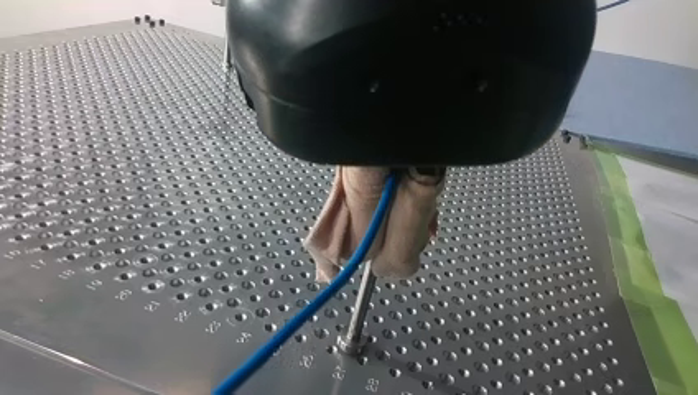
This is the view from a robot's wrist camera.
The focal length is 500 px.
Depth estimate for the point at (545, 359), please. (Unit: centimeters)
The point at (545, 359) sits about 33.1 centimeters away.
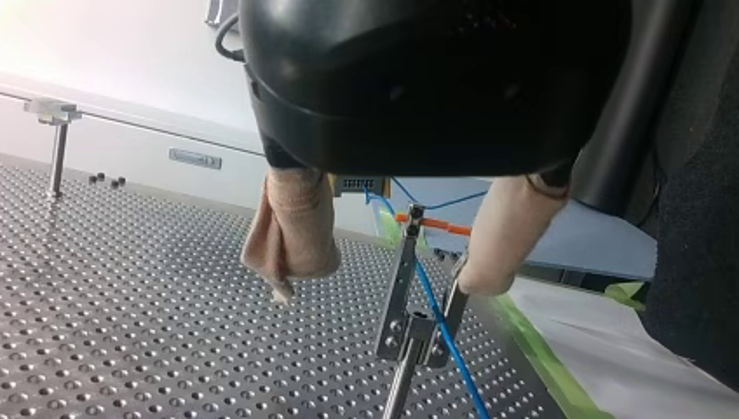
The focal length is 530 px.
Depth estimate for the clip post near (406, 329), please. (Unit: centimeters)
The clip post near (406, 329) sits about 20.9 centimeters away.
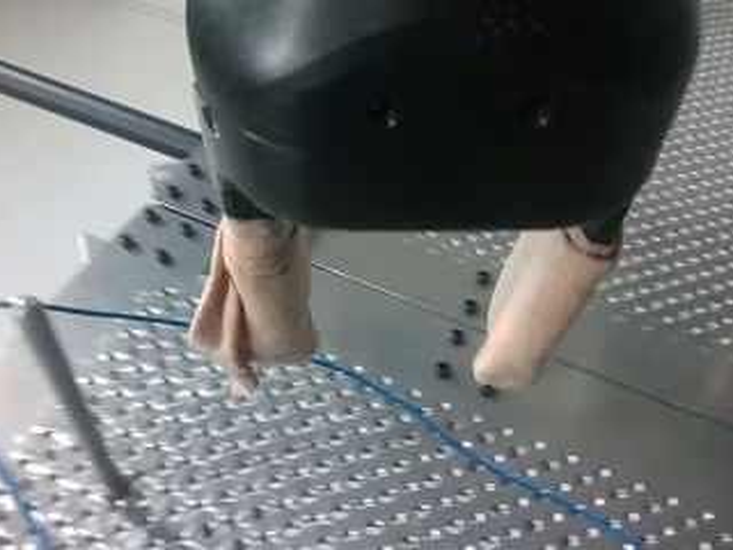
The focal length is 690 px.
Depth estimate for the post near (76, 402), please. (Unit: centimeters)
The post near (76, 402) sits about 31.4 centimeters away.
